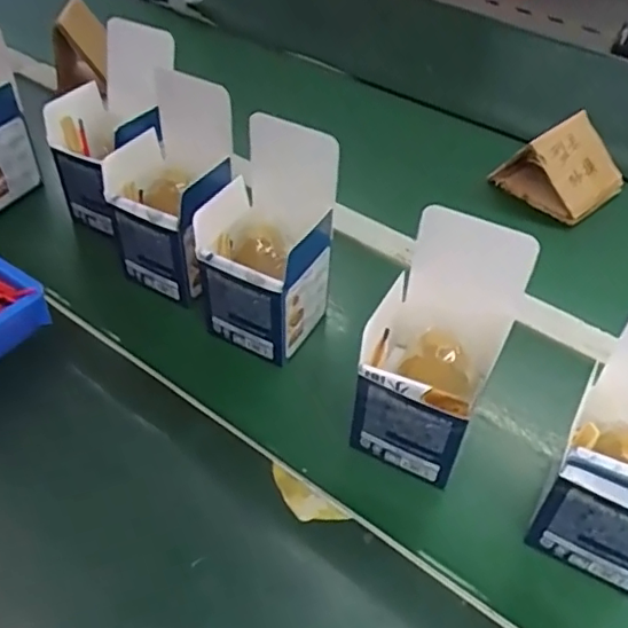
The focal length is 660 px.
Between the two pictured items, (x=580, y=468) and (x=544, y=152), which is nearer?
(x=580, y=468)

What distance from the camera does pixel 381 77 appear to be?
4.220 feet

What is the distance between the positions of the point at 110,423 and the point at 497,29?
3.698 feet

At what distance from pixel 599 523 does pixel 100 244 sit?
1.640ft

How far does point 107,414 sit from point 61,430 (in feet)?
0.12

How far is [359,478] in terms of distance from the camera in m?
0.53

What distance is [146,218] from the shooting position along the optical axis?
0.56 metres

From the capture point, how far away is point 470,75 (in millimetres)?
1382

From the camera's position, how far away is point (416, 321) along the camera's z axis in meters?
0.51

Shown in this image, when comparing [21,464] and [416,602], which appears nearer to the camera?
[416,602]

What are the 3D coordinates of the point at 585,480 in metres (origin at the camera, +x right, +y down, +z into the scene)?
(0.169, 0.104, 0.409)

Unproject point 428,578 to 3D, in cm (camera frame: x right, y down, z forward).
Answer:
(7.7, 17.8, 44.1)

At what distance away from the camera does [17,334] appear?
1.791 feet

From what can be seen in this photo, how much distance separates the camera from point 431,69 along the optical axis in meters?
1.33

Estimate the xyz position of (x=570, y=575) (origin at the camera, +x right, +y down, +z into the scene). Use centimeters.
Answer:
(17.8, 18.2, 45.4)

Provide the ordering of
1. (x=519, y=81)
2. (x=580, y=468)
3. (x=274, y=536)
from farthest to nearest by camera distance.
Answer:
(x=519, y=81) → (x=274, y=536) → (x=580, y=468)

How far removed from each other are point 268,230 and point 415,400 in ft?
0.68

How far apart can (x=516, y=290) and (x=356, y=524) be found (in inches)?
7.81

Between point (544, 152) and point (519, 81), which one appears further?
point (519, 81)

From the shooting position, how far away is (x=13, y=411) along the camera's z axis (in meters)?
0.53

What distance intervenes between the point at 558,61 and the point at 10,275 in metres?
1.20

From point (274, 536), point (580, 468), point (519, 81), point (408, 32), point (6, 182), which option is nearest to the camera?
point (580, 468)

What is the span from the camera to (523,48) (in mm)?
1331
